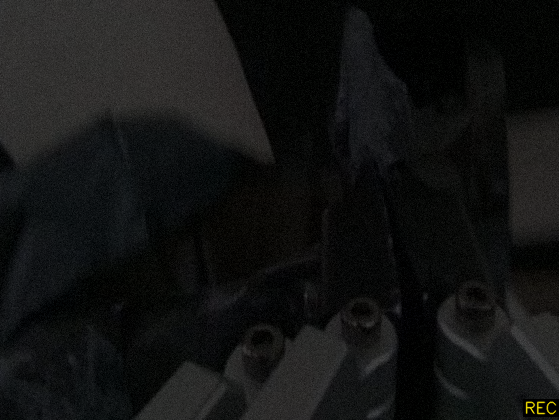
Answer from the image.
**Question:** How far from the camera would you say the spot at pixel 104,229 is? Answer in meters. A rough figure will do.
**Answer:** Its depth is about 0.24 m.

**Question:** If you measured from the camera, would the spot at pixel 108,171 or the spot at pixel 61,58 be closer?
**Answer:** I'd say the spot at pixel 108,171.

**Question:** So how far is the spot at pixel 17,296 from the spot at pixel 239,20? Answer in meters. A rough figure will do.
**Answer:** Roughly 0.30 m in a straight line.

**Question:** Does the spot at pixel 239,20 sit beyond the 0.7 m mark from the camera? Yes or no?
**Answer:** No

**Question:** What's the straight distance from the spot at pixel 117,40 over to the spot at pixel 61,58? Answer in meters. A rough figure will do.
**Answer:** About 0.09 m apart.

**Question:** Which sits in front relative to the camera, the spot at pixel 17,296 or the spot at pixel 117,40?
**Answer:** The spot at pixel 17,296, by the look of it.

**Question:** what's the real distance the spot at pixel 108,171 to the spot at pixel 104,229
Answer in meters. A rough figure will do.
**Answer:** Close to 0.02 m.

